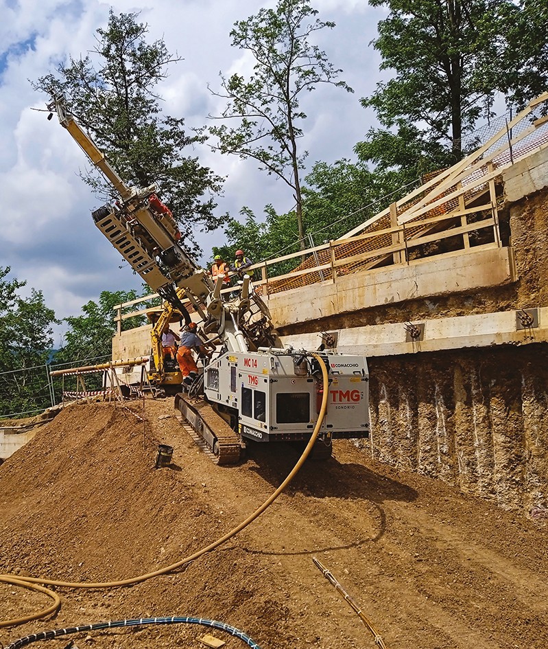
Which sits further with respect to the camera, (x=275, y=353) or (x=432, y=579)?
(x=275, y=353)

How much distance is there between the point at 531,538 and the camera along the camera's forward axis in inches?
324

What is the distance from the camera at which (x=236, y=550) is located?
7.02 metres

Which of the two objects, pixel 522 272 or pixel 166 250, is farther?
pixel 166 250

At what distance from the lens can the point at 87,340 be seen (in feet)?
114

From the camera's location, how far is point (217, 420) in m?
10.6

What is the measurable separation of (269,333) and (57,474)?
198 inches

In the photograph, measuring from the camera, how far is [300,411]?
8617 millimetres

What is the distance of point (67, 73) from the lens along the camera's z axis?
24625 mm

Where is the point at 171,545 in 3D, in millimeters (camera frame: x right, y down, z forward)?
(-1320, 2852, 7547)

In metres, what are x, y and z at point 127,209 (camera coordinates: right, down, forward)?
(-2.83, -2.21, 11.27)

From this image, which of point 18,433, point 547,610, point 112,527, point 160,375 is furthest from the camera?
point 18,433

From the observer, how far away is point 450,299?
34.6 ft

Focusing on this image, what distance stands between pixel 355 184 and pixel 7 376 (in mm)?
19160

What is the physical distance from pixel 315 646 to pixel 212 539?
2.24 meters

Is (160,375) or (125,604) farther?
(160,375)

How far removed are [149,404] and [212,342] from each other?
2.30 m

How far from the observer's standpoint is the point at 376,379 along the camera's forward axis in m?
11.4

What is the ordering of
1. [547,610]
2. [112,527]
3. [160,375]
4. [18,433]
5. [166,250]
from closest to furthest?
[547,610]
[112,527]
[166,250]
[160,375]
[18,433]

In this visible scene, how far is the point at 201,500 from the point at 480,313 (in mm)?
5535

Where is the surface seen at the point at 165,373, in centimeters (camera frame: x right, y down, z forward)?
(-259, 116, 1396)

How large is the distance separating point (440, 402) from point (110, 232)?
6.88m

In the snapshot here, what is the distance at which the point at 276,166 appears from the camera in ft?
83.8
